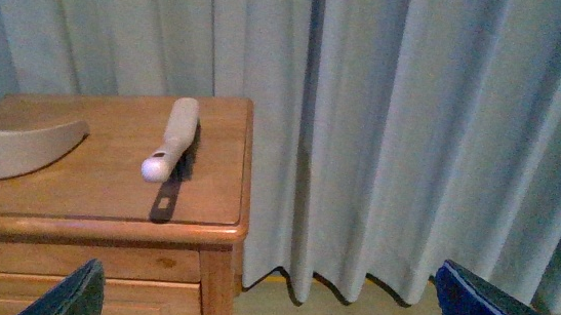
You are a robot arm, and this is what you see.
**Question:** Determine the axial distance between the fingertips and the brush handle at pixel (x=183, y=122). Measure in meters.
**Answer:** 0.416

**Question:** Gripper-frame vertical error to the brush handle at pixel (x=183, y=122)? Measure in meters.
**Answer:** 0.125 down

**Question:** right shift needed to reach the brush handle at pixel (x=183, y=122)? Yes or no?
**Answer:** no

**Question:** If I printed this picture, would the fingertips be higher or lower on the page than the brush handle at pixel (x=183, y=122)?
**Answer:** lower

